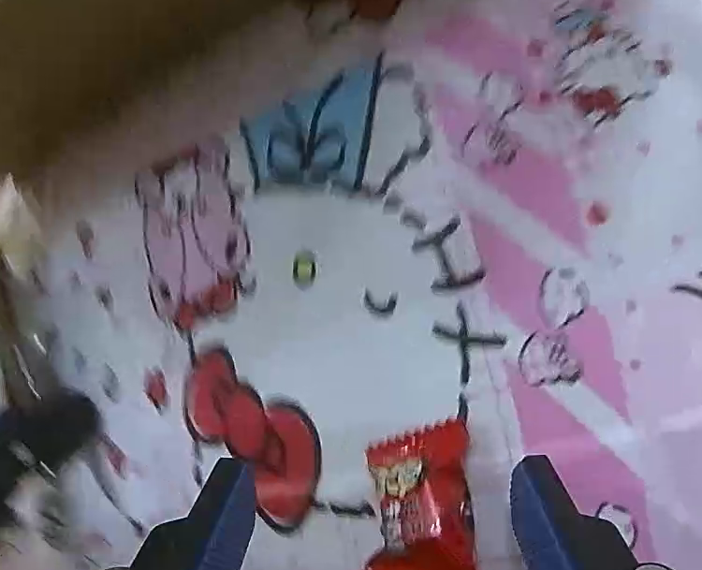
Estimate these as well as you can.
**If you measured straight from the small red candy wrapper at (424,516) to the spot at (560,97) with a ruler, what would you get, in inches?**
Approximately 4.3 inches.

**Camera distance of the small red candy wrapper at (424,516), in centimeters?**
Approximately 13.2 centimeters.

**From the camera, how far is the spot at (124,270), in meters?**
Approximately 0.191 meters.

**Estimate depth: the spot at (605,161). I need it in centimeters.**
Approximately 12.3 centimeters.

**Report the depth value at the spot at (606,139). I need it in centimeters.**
Approximately 12.4 centimeters.

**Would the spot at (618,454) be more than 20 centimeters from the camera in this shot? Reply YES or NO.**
NO.

